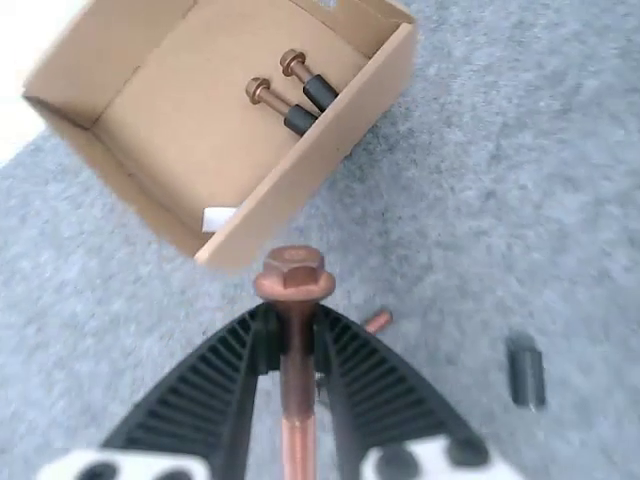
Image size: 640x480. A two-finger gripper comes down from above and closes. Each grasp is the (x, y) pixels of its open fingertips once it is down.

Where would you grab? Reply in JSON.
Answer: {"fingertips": [[491, 375], [559, 377]]}

